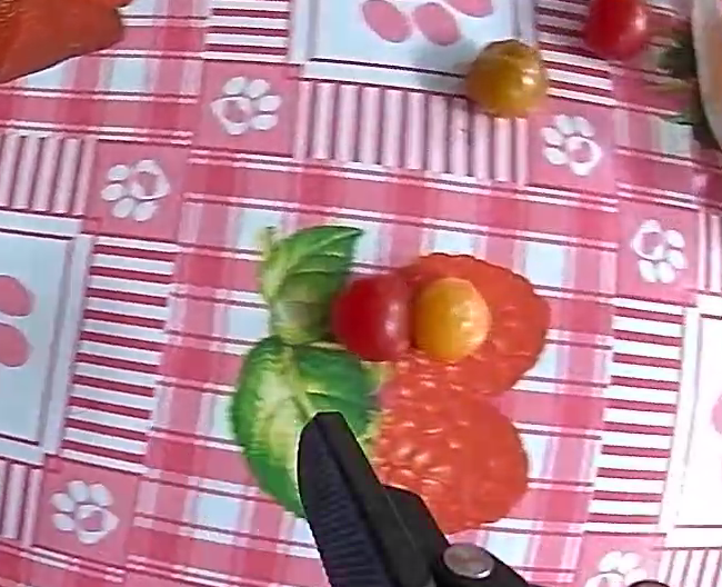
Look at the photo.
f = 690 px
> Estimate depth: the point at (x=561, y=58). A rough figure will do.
201 millimetres
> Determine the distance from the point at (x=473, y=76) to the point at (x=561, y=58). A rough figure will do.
37 millimetres
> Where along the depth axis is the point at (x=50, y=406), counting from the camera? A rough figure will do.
179 millimetres
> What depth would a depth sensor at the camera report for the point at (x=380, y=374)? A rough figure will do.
186 millimetres
